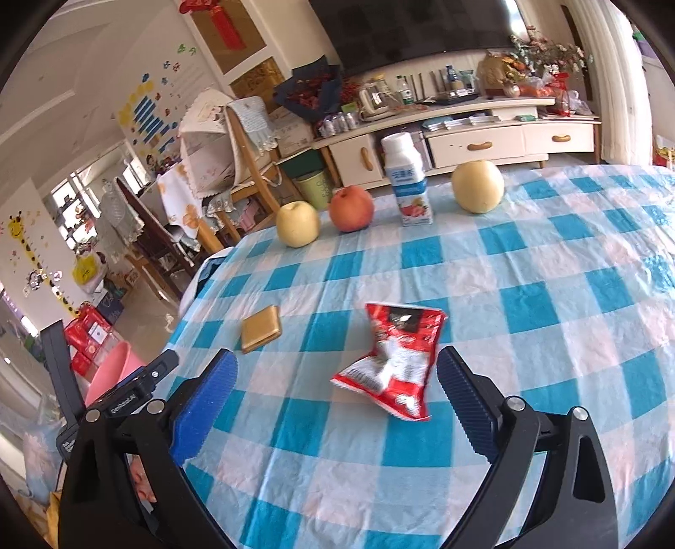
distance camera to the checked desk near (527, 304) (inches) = 8.1
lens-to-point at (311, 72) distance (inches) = 47.8
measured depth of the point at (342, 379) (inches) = 7.4
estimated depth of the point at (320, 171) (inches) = 61.1
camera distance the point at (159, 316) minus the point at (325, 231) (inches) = 49.0
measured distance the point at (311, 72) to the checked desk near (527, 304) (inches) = 66.0
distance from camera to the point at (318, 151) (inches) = 56.9
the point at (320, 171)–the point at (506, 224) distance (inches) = 56.7
